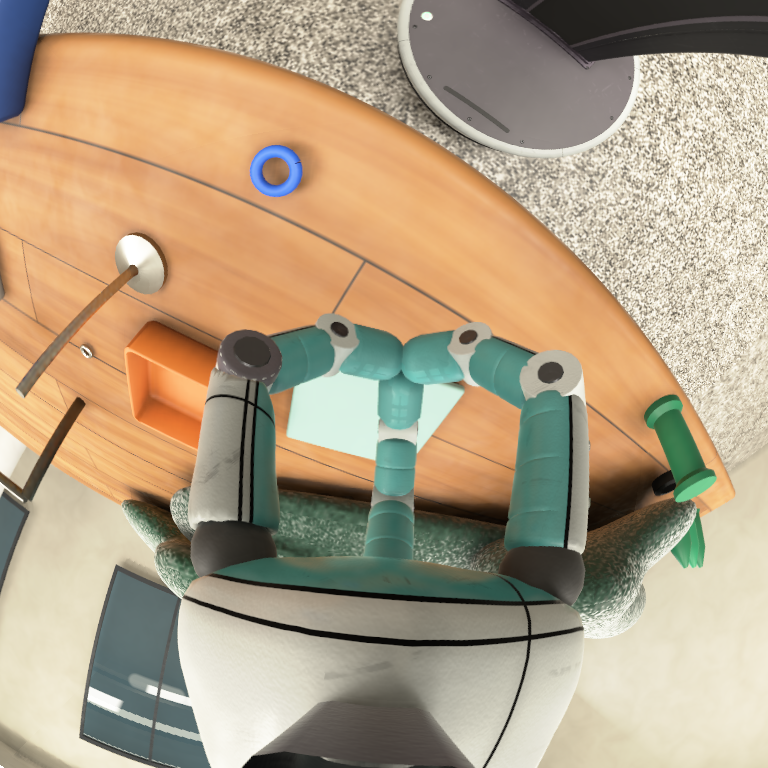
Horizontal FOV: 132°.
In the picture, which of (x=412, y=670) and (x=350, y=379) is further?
(x=350, y=379)

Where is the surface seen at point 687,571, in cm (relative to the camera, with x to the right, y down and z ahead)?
(281.1, 173.7, 180.6)

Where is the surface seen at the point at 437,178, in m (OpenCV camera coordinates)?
(0.028, -0.108, 0.151)

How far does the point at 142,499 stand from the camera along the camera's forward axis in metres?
0.63

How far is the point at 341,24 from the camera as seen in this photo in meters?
0.48

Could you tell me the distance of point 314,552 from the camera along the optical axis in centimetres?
37.4

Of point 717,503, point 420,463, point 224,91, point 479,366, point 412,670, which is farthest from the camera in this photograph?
point 717,503

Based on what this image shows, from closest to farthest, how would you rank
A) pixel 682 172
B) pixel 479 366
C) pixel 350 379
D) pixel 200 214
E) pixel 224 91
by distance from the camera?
pixel 479 366
pixel 224 91
pixel 200 214
pixel 350 379
pixel 682 172

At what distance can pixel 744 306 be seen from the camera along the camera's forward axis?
83.2 centimetres

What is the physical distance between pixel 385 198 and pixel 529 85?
60.6 cm

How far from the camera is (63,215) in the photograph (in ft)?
0.51

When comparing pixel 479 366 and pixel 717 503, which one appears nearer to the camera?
pixel 479 366

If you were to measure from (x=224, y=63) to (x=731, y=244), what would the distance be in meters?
1.56

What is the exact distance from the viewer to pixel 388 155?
144 millimetres

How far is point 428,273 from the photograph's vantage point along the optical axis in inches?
7.63

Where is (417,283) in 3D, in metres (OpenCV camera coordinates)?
(0.021, -0.062, 0.200)

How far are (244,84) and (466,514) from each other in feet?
1.70

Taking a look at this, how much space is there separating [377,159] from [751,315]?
6.166ft

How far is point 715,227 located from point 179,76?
4.823 feet

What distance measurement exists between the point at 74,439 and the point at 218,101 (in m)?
0.69

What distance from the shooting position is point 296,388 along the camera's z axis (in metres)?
0.27

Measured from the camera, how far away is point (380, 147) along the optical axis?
0.14 m

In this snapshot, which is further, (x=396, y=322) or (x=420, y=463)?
(x=420, y=463)
